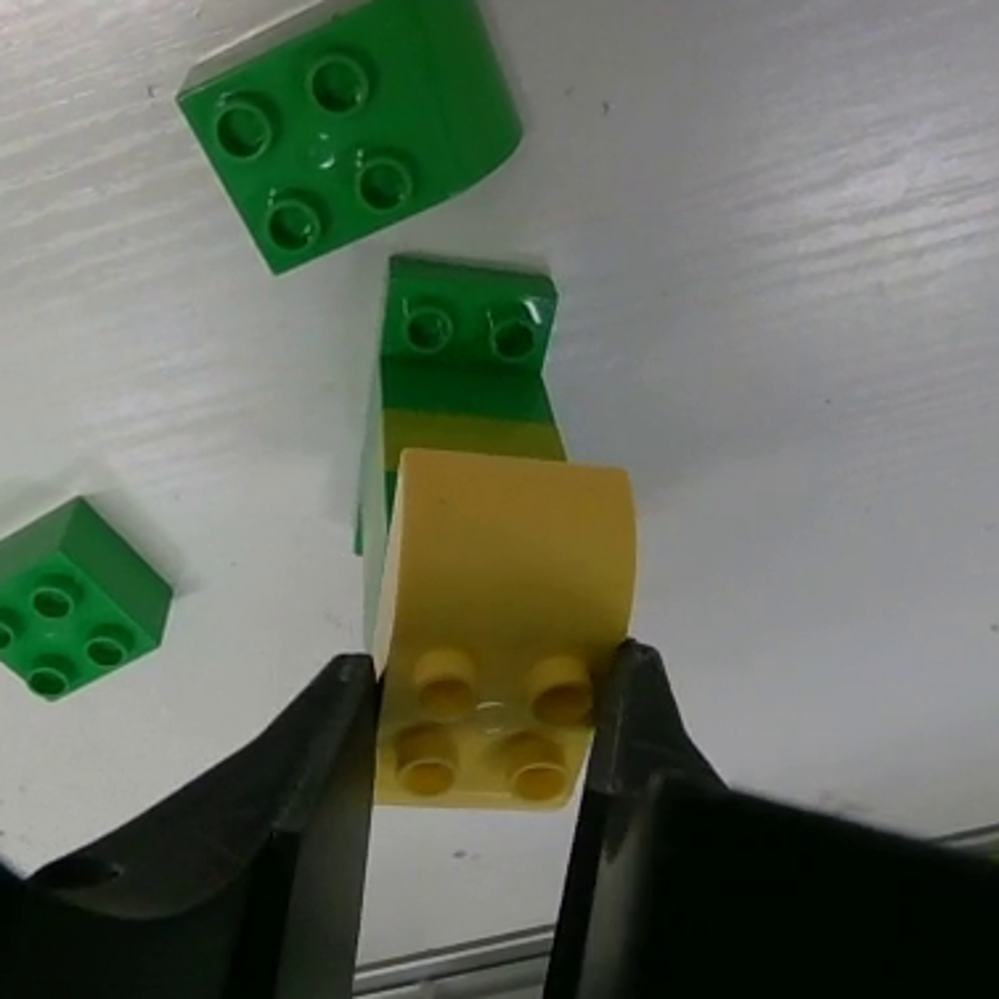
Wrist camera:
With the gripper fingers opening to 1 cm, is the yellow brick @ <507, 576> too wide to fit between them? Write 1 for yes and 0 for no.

1

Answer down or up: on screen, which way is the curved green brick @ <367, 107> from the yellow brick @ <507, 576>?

up

